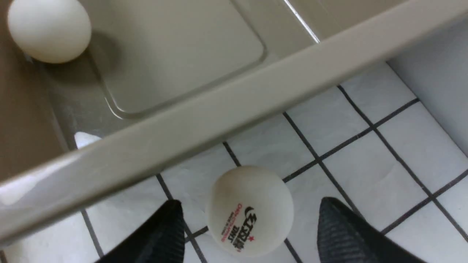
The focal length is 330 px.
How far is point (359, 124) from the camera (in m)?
0.19
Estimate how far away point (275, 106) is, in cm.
8.9
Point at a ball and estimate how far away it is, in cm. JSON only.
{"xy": [249, 211], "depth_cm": 12.9}
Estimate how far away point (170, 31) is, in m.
0.21
